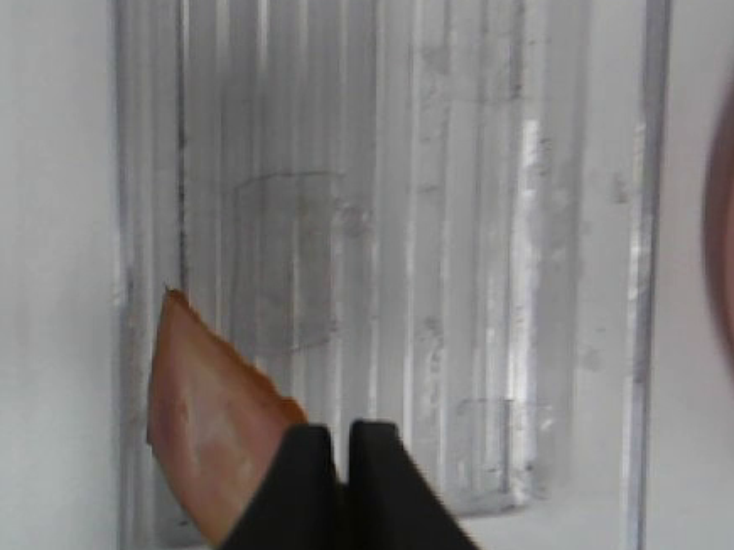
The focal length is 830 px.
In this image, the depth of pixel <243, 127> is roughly 23.2 centimetres.
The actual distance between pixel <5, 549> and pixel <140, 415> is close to 5.0 centimetres.
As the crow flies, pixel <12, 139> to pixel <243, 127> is 6.1 centimetres.
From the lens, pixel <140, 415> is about 23.3 centimetres away.
